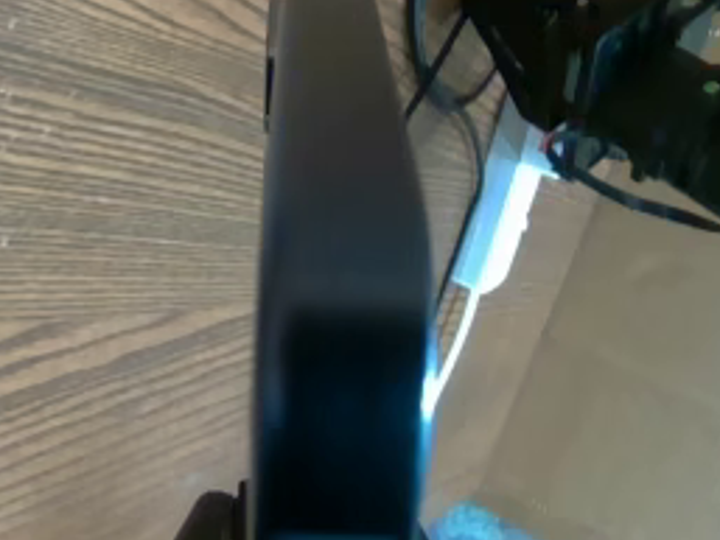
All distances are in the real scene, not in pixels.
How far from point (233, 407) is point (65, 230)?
0.604ft

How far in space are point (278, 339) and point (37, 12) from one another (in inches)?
8.96

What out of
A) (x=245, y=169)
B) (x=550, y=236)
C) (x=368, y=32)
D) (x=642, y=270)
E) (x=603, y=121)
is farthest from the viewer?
(x=642, y=270)

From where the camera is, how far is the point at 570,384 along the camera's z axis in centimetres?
102.7

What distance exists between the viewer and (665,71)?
0.433 metres

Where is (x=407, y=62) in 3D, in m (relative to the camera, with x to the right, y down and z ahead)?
(0.024, -0.108, 0.471)

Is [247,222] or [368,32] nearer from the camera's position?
[368,32]

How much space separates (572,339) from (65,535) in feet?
2.423

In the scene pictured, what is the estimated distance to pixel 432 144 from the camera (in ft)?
1.785

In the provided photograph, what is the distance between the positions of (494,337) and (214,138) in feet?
1.792

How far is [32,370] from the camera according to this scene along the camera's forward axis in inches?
12.37

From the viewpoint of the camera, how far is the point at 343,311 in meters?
0.055

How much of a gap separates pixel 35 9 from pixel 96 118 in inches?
1.89

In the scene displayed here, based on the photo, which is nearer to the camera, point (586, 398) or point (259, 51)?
point (259, 51)

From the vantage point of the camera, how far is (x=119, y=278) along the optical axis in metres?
0.335

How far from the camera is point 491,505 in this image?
1068 mm

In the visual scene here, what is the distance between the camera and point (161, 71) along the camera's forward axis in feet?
1.010

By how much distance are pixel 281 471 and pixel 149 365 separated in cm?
33.3

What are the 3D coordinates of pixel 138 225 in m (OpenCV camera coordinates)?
(-0.083, -0.017, 0.332)

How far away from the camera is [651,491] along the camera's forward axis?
99.7 centimetres

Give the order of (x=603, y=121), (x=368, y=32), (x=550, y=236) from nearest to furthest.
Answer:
(x=368, y=32), (x=603, y=121), (x=550, y=236)

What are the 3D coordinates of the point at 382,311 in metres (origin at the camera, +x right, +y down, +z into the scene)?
(0.001, 0.002, 0.055)

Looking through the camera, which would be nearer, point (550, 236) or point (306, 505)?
point (306, 505)
